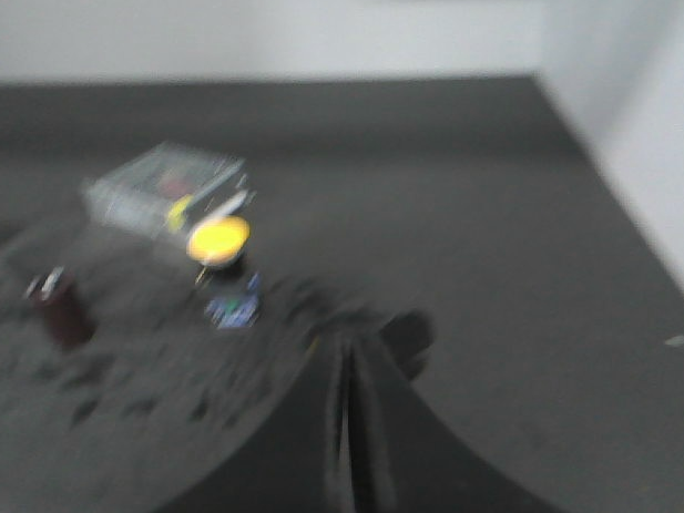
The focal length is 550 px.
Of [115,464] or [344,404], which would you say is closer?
[344,404]

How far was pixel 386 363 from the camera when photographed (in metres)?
0.102

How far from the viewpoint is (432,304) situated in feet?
1.414

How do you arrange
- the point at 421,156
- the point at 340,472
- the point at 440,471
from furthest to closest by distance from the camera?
the point at 421,156 → the point at 340,472 → the point at 440,471

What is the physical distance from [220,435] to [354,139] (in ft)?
1.418

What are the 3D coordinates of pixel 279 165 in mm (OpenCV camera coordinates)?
(-72, -105, 632)

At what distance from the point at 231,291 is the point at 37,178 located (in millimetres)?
368

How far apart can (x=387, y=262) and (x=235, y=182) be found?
0.180 meters

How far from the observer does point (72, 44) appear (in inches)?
34.84

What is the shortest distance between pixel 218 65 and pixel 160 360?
62.6 cm

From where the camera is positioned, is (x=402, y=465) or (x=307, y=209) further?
(x=307, y=209)

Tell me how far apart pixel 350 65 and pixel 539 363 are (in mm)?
631

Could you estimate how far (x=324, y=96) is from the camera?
0.803 meters

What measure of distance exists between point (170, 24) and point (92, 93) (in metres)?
0.162

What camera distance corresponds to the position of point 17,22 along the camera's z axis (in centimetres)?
86.8

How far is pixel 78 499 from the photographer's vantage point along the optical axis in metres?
0.317

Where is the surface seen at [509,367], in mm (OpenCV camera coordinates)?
(114, 75, 378)

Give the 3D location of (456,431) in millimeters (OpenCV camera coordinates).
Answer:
(69, 106, 339)

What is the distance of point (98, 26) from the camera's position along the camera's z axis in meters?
0.861

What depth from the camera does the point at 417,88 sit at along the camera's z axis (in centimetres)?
81.7

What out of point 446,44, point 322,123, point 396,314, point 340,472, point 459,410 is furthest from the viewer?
point 446,44

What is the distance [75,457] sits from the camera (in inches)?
13.33
